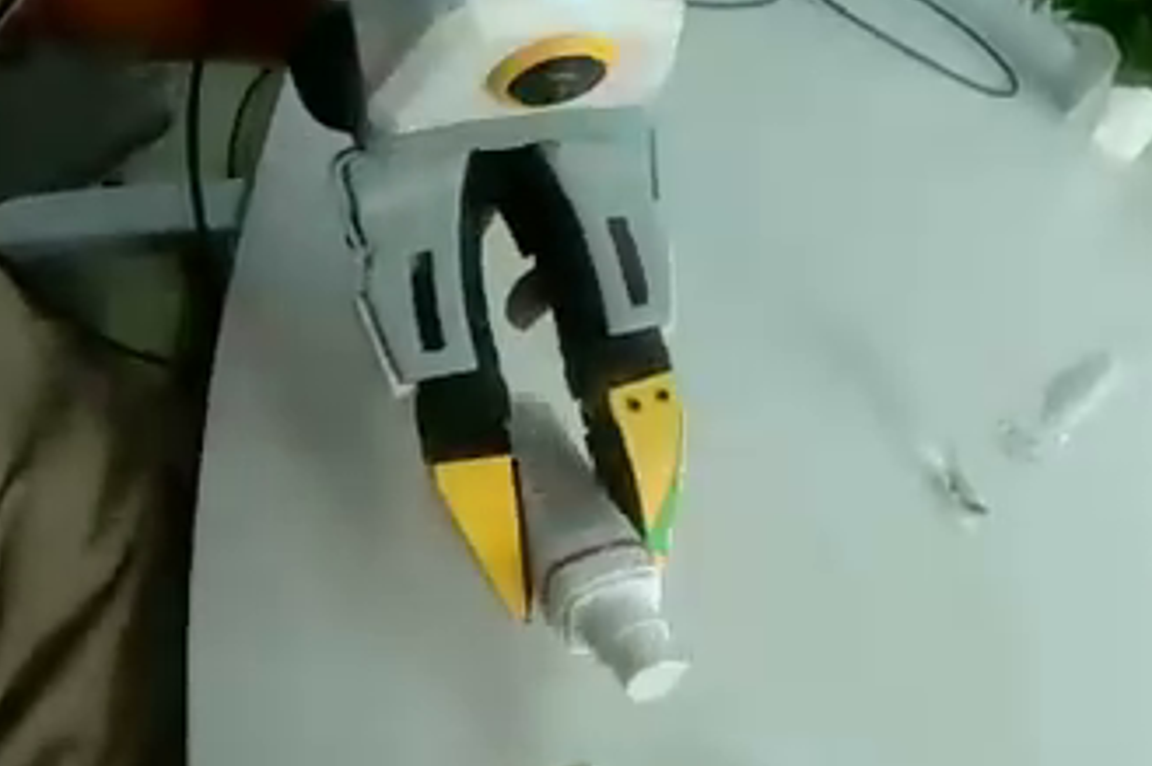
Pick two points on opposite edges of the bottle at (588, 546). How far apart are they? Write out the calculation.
True size: about 3.0 cm
Edge pixels: (534, 584), (629, 518)
Size in pixels = sqrt((629 - 534)^2 + (584 - 518)^2) = 116 px
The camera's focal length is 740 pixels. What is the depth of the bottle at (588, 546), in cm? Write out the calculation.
Depth = focal length * true size / size in pixels = 740 * 3.0 / 116 = 19.1 cm
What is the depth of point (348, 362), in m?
0.288
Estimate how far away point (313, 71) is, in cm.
18.6
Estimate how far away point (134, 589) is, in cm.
23.4
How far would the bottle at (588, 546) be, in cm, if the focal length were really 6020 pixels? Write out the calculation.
Depth = focal length * true size / size in pixels = 6020 * 3.0 / 116 = 155.7 cm
